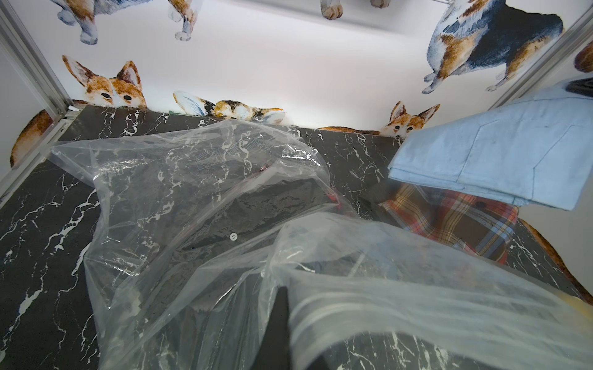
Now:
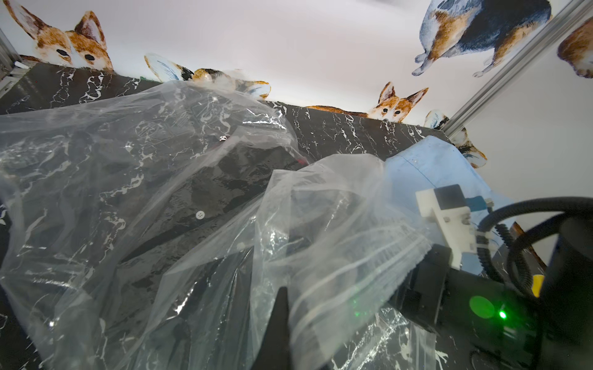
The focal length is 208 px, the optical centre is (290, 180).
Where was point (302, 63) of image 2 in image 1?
[314, 90]
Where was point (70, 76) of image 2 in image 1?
[112, 115]
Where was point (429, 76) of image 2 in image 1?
[440, 93]
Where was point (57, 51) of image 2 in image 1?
[102, 94]
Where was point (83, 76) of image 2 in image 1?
[122, 114]
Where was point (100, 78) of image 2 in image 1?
[136, 115]
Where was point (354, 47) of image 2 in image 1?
[362, 73]
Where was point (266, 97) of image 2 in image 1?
[280, 122]
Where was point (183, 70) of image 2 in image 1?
[206, 103]
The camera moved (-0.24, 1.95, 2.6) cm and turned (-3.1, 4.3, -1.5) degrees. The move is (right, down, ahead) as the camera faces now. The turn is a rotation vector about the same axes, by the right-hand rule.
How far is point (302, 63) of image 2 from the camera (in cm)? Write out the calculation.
Match in image 1: (314, 90)
Lens distortion: small, but non-square pixels can throw off triangulation
Estimated depth ≈ 51.9 cm
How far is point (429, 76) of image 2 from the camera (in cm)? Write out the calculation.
Match in image 1: (440, 93)
Lens distortion: small, but non-square pixels can throw off triangulation
Estimated depth ≈ 58.1 cm
